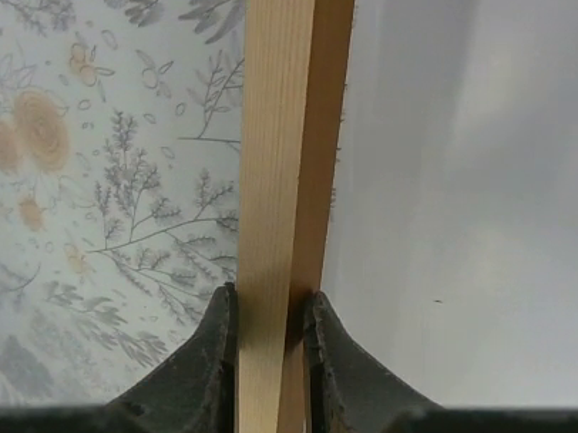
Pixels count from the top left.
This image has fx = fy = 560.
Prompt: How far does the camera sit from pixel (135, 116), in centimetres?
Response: 23.0cm

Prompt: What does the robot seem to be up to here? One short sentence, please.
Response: It seems to be gripping or handling a long wooden bar.

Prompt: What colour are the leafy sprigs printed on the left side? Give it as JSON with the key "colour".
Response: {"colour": "grey"}

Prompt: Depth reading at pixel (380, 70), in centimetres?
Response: 16.7cm

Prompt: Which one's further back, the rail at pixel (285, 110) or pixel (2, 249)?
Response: pixel (2, 249)

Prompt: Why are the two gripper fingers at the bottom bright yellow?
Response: They aren't; they're black.

